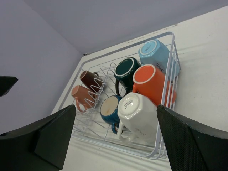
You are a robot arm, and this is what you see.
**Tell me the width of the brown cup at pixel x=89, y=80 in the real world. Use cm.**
About 9.2 centimeters.

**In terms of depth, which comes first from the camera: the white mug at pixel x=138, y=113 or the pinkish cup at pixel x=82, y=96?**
The white mug.

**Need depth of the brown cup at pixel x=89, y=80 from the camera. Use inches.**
About 21.4 inches.

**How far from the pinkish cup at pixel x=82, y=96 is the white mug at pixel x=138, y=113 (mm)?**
About 308 millimeters.

